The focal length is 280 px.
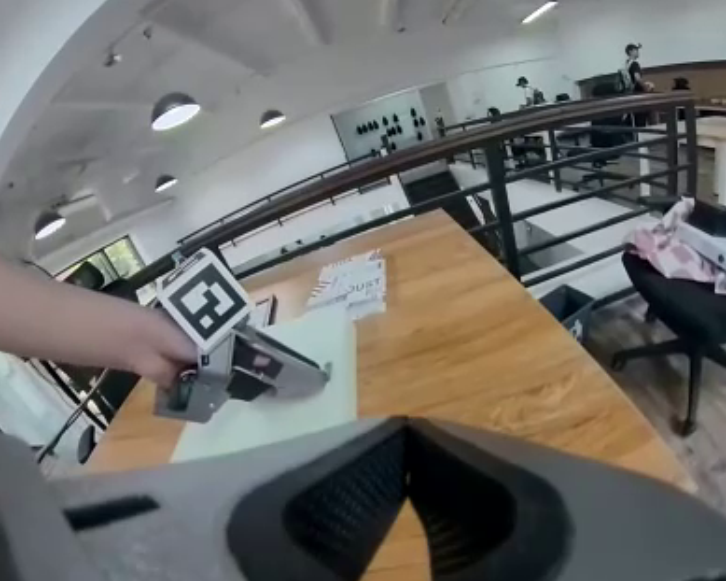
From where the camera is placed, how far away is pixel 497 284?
0.473m

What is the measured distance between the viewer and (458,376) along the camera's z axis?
34.3 centimetres

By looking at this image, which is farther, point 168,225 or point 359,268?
point 168,225

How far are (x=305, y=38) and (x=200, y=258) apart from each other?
6.538 metres

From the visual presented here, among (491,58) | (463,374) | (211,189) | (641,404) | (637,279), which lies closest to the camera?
(463,374)

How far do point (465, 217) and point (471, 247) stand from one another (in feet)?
17.344

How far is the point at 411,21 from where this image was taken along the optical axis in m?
4.550

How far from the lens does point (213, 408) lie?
267 mm

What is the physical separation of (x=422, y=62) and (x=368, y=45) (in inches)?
51.14

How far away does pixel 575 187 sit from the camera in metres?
2.473

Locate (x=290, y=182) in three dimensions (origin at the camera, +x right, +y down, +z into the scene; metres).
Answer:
(-1.876, -2.697, 6.844)

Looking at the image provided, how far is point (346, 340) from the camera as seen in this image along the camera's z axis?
43.8 centimetres

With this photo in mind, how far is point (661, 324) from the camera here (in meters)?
0.959

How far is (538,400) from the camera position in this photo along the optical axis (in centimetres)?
26.4

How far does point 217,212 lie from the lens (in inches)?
278.92

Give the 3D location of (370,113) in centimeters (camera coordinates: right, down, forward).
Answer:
(7.2, -442.1, 634.8)

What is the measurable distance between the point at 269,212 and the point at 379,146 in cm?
676.3

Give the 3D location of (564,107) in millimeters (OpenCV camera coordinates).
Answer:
(828, -787, 872)

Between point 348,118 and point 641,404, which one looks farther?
point 348,118

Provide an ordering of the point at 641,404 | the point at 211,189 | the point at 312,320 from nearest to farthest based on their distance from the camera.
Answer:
the point at 312,320 < the point at 641,404 < the point at 211,189

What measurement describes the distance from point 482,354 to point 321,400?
218mm

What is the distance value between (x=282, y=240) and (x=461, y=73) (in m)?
5.909
